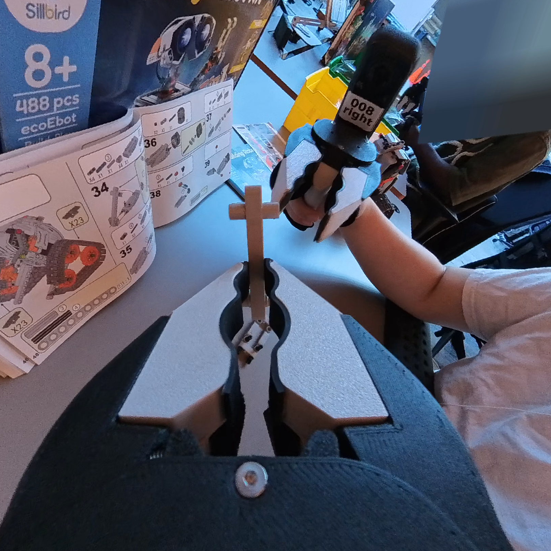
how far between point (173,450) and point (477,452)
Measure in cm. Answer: 40.8
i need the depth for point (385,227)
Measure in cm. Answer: 42.7
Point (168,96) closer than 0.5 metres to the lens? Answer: Yes.
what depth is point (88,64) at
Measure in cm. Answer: 16.3
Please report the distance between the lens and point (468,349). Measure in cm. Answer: 203.9
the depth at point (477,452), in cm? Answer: 32.4
